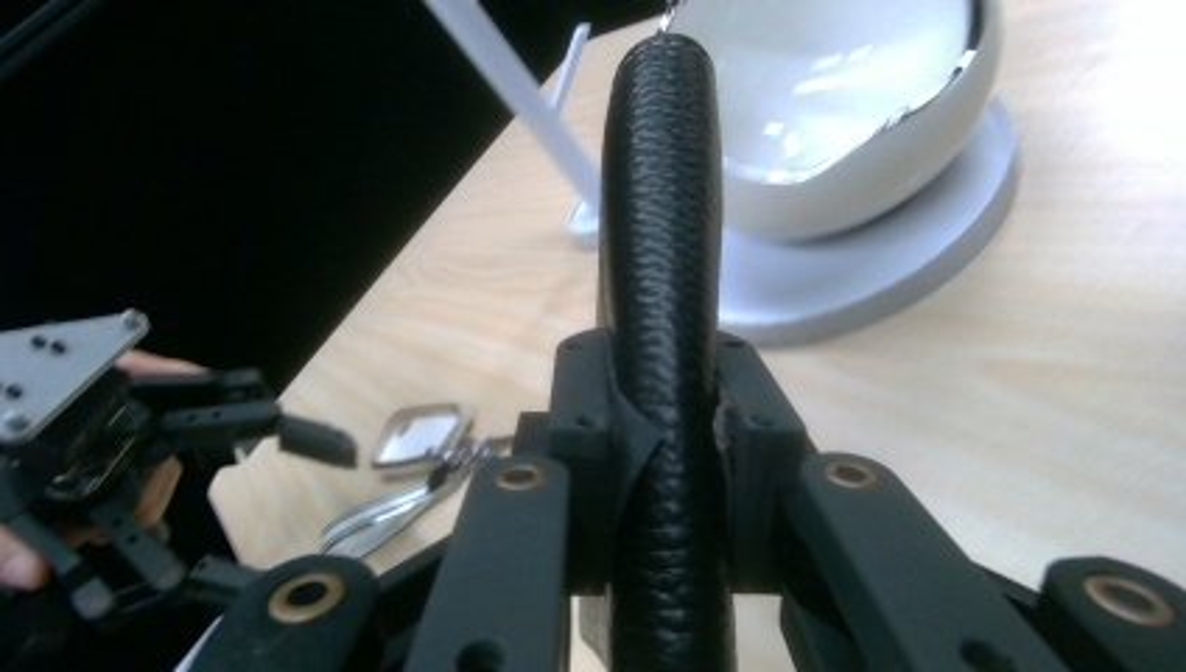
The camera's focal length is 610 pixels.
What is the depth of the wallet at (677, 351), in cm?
9.1
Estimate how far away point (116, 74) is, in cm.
76.5
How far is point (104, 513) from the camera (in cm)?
24.6
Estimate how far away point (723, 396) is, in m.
0.087
